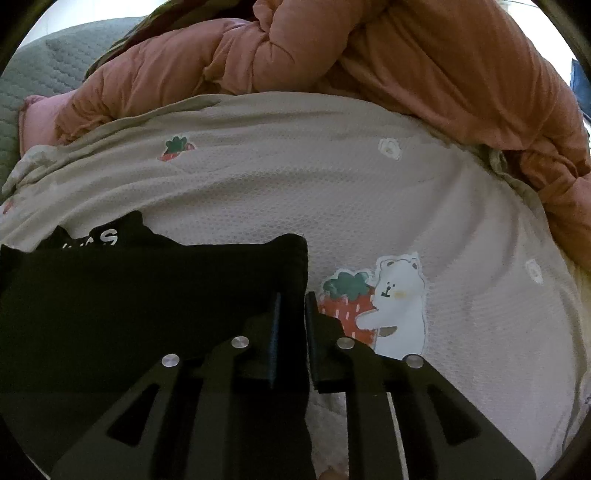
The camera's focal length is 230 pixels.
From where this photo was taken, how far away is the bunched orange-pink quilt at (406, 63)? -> Somewhere near 244 millimeters.
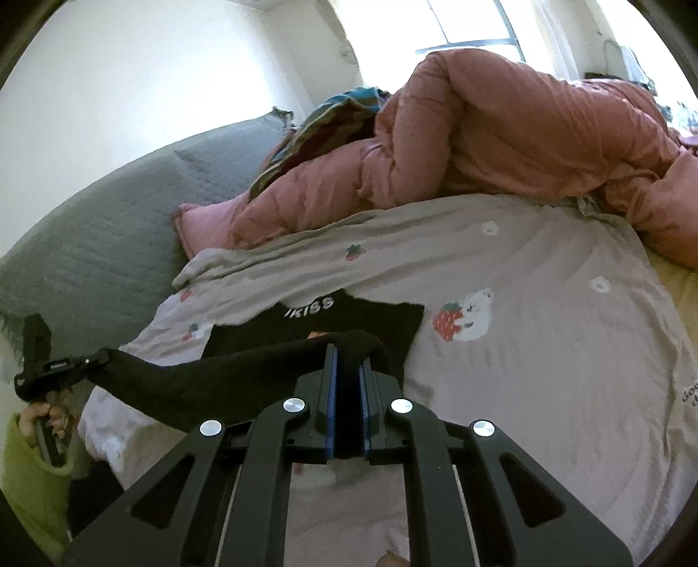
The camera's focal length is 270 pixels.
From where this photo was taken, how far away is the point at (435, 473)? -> Somewhere near 49 millimeters.
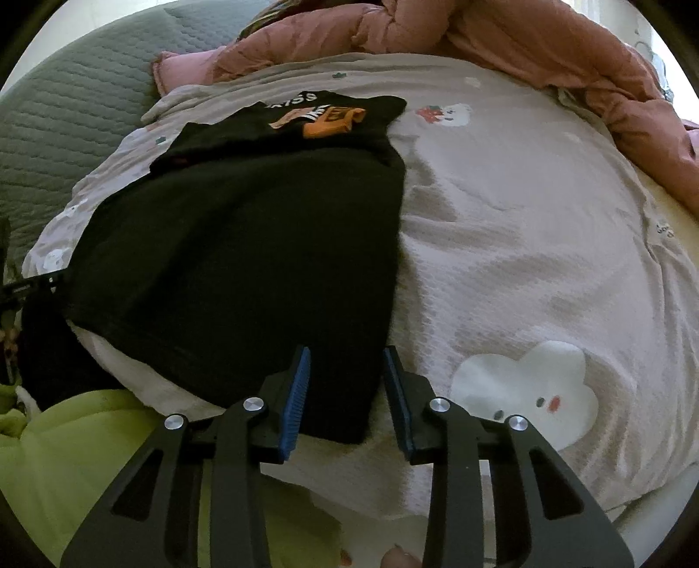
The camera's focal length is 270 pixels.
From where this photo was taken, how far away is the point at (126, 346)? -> Somewhere near 154 millimeters.
